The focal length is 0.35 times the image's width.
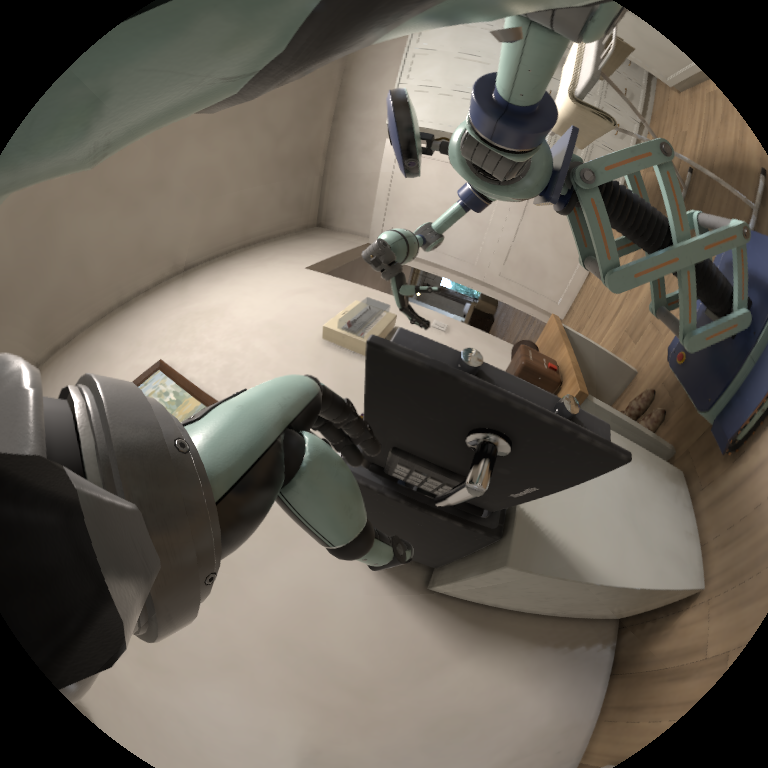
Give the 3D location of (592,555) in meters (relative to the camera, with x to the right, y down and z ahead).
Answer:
(0.369, 0.304, 0.306)

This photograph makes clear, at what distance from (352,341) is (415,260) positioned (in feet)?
6.064

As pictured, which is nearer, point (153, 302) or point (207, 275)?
point (153, 302)

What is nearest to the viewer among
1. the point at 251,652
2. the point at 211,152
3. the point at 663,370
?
the point at 251,652

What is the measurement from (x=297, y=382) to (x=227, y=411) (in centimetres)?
4.5

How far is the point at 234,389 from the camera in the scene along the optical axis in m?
0.880

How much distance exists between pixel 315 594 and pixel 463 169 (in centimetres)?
97.1

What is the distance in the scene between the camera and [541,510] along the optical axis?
14.58 inches

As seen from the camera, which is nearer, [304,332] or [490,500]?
[490,500]

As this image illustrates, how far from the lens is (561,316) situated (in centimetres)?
219.4

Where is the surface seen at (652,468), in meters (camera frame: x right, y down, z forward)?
(0.790, 0.249, 0.481)

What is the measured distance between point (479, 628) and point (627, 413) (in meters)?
1.118

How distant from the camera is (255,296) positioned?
54.16 inches

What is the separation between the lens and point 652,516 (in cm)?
36.4

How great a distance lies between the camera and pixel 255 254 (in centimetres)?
188.4

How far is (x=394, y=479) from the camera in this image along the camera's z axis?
1.320ft

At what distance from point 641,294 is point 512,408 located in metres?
1.755

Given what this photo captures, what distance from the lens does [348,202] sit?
8.300 feet

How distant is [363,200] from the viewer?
2.464m

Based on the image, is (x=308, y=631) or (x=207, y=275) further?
(x=207, y=275)

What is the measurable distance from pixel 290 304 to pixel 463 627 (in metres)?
1.556

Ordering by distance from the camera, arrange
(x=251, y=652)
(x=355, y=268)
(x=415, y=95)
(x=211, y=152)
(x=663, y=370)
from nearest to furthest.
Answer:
(x=251, y=652) → (x=663, y=370) → (x=211, y=152) → (x=415, y=95) → (x=355, y=268)

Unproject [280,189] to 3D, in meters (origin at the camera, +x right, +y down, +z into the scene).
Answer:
(-0.998, -1.876, 1.992)
